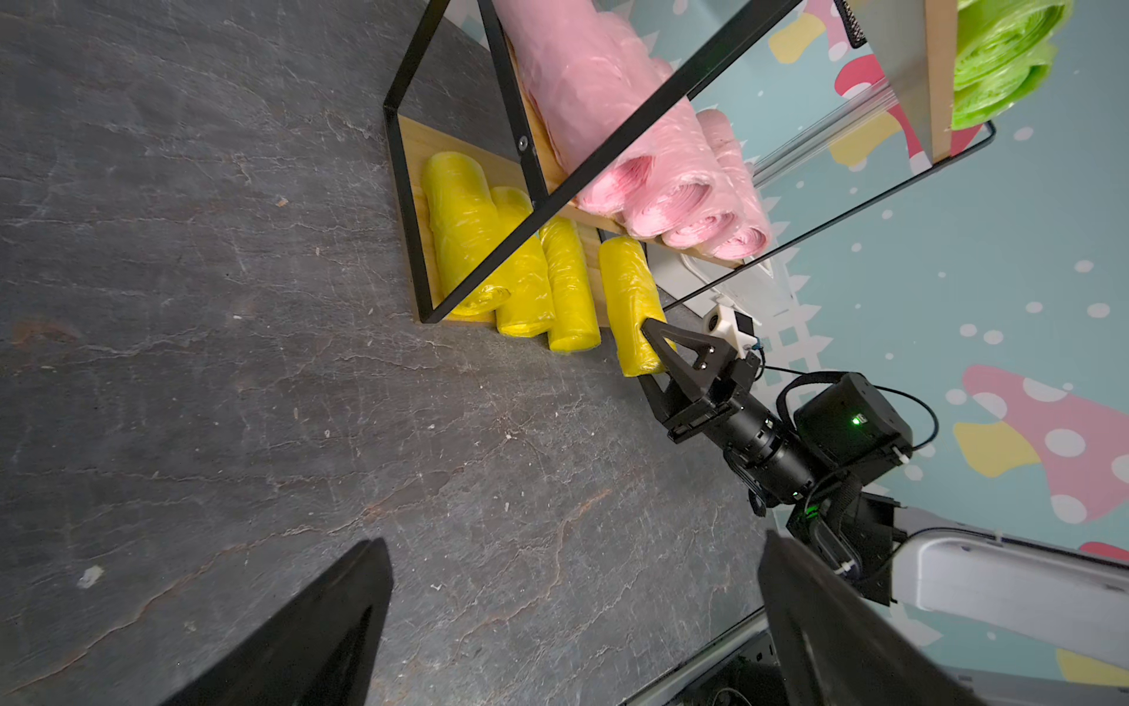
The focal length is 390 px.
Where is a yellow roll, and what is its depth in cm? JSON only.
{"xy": [630, 293], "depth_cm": 37.6}
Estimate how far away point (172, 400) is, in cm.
21.0
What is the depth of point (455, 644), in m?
0.26
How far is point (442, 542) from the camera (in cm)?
27.9
